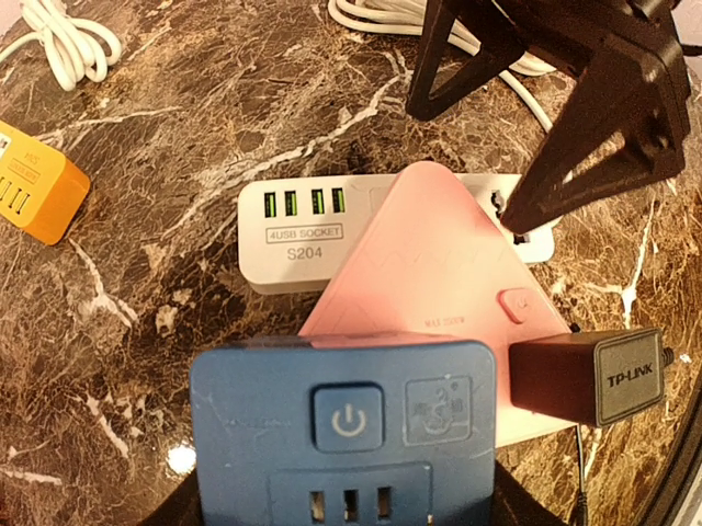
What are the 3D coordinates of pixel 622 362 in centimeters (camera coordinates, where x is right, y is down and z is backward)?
(7.7, 2.7, -8.1)

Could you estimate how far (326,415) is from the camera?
0.061m

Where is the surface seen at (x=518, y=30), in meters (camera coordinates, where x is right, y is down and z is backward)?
(0.092, -0.122, -0.155)

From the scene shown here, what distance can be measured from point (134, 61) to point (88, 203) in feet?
0.376

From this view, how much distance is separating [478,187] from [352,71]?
0.391 ft

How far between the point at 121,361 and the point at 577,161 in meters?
0.222

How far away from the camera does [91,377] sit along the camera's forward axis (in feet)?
0.549

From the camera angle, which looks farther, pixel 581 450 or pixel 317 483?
pixel 581 450

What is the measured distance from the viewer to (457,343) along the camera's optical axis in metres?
0.066

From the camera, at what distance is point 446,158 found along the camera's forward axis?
0.713 feet

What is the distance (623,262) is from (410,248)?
0.190 meters

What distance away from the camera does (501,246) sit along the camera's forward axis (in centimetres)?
13.9

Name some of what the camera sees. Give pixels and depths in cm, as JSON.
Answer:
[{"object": "blue cube socket", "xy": [346, 411], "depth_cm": 6.1}, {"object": "black plug", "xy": [587, 378], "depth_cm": 8.4}, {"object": "orange charger", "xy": [33, 197], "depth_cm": 15.7}, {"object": "pink triangular socket", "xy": [422, 264], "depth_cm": 13.3}, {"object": "white power strip", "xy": [291, 235], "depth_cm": 16.3}]

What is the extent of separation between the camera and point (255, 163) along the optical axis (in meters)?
0.205

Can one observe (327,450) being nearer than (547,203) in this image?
Yes

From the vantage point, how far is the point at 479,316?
5.20 inches

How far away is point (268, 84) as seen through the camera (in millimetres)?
220

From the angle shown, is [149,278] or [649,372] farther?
[149,278]
